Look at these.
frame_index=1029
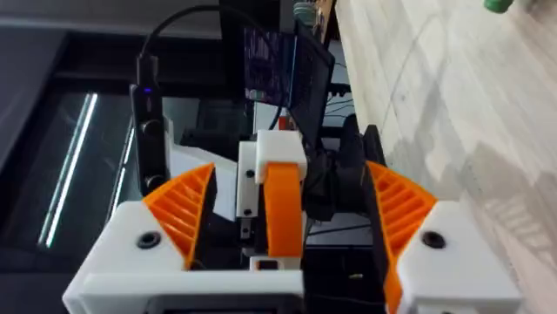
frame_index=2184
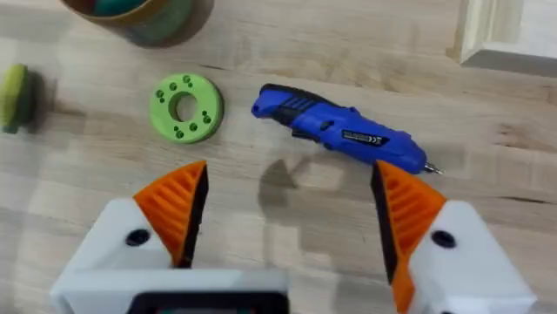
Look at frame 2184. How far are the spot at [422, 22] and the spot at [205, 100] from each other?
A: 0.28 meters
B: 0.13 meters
A
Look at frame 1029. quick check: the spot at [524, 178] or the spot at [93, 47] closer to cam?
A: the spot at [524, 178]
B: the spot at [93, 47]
A
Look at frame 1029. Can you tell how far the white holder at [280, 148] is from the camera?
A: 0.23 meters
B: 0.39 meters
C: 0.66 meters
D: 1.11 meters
A
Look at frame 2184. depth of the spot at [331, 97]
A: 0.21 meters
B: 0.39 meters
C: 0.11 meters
B
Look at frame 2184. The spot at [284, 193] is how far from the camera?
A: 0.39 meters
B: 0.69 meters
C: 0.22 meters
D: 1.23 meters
A
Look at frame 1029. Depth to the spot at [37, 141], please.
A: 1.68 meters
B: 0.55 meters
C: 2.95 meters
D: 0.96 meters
C
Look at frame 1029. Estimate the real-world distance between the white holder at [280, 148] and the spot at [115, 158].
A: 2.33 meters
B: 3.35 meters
B
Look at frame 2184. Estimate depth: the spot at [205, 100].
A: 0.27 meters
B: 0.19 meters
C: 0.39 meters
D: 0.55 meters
C
